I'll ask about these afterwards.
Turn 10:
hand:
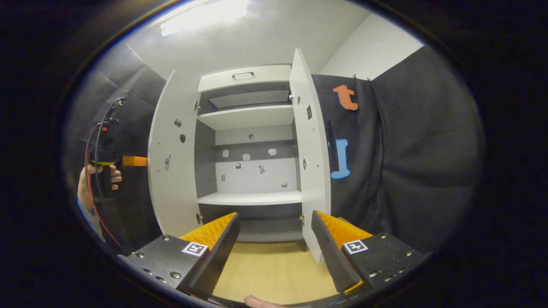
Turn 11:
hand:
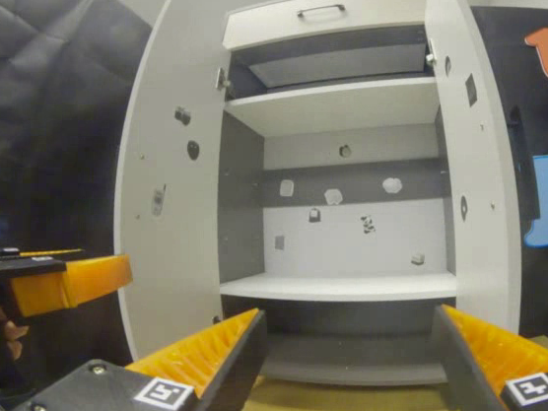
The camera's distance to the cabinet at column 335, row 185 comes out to 0.84 m.
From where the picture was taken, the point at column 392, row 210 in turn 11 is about 0.79 m away.
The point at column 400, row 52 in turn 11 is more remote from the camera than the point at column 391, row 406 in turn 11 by 0.12 m.
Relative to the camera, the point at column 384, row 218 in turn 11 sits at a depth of 0.79 m.
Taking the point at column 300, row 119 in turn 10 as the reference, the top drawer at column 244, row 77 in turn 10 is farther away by 0.09 m.
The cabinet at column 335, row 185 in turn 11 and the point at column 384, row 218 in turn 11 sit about 0.17 m from each other.
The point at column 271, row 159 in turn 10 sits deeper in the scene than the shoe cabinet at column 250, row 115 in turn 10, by 0.20 m.
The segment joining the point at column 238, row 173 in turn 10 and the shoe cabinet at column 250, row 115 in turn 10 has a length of 0.40 m.
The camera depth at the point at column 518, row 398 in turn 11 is 0.05 m.
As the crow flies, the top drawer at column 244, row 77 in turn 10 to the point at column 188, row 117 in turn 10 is 0.36 m.
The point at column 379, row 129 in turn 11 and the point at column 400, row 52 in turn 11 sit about 0.25 m from each other.
